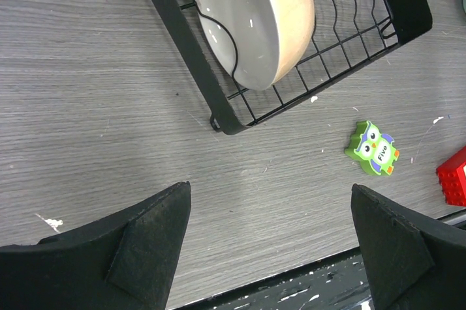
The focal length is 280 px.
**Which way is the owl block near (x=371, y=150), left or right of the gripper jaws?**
right

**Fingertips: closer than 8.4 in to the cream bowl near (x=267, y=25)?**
yes

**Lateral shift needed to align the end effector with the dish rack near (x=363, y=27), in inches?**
right 4.6 in

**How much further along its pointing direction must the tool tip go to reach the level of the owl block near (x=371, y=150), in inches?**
roughly 6.0 in

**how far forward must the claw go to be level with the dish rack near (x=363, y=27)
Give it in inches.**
roughly 10.9 in

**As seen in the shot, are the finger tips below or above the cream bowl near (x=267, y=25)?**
below

